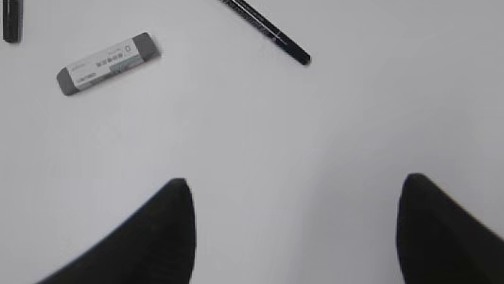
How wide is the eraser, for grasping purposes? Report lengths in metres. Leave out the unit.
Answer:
0.017
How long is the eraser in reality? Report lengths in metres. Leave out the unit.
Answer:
0.063
